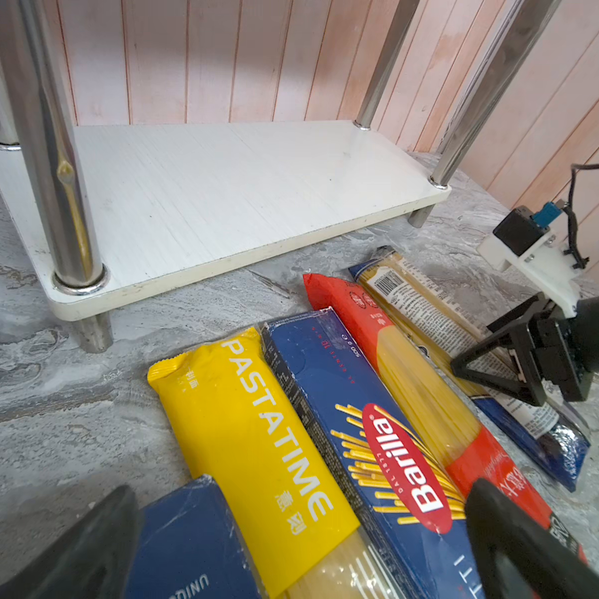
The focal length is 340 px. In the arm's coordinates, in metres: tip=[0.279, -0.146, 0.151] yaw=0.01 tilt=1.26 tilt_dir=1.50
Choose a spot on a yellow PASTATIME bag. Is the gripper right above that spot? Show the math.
Yellow PASTATIME bag: pixel (239, 431)
Spot straight below the gripper: (257, 558)
Error right in the image ≈ -0.011 m
Error up in the image ≈ 0.069 m
Image right, in the arm's axes = (cos(yaw), sin(yaw)) = (cos(0.01), sin(0.01)) = (1.000, 0.010)
Image up, in the arm's axes = (-sin(yaw), cos(yaw)) = (-0.010, 1.000)
Move = error right × image right + error up × image up = -0.011 × (1.000, 0.010) + 0.069 × (-0.010, 1.000) = (-0.012, 0.069) m
Target = tip + move = (0.279, -0.146) + (-0.012, 0.069) = (0.267, -0.077) m
Distance to move = √((-0.012)² + 0.069²) = 0.070 m
Lined up (within 0.02 m)? 0.070 ≥ 0.02, so no
